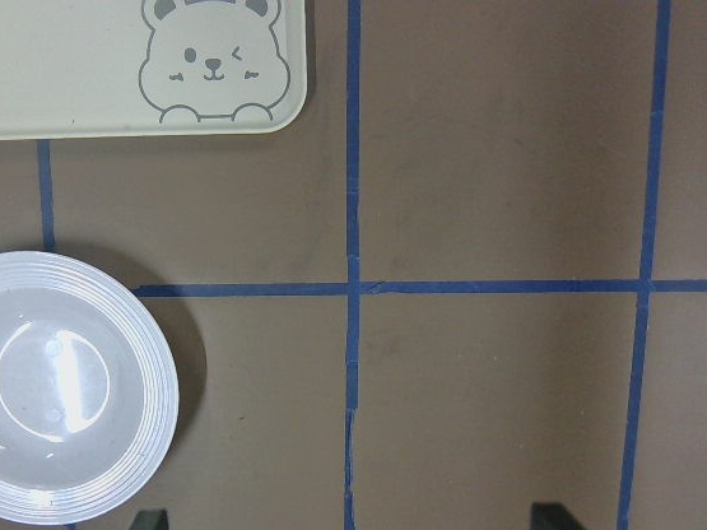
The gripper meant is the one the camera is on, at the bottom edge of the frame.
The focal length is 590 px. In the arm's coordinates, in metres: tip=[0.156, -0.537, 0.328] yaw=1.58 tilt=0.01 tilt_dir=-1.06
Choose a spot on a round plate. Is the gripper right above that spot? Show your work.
Round plate: at (37, 379)
Spot straight below the gripper: (322, 337)
Error right in the picture ≈ -0.236 m
Error up in the picture ≈ -0.032 m
Picture right, in the arm's axes = (cos(yaw), sin(yaw)) = (cos(1.58), sin(1.58)) = (-0.009, 1.000)
Picture up, in the arm's axes = (-sin(yaw), cos(yaw)) = (-1.000, -0.009)
Move = error right · picture right + error up · picture up = -0.236 · (-0.009, 1.000) + (-0.032) · (-1.000, -0.009) = (0.034, -0.236) m
Goal = tip + move = (0.156, -0.537) + (0.034, -0.236) = (0.190, -0.773) m
Distance to move = √(0.034² + (-0.236)²) = 0.238 m
Lined up (within 0.02 m)? 0.238 ≥ 0.02, so no
